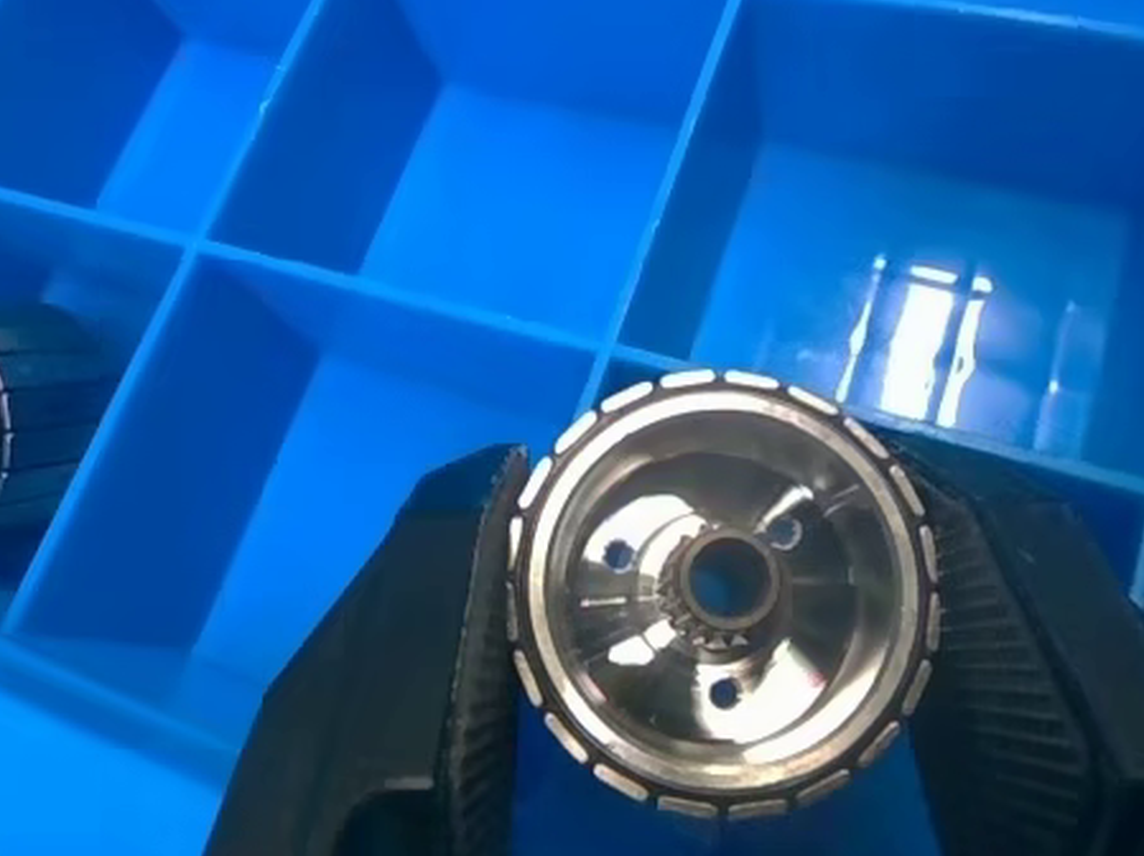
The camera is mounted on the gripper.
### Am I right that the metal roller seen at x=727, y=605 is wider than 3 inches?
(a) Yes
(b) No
(b) No

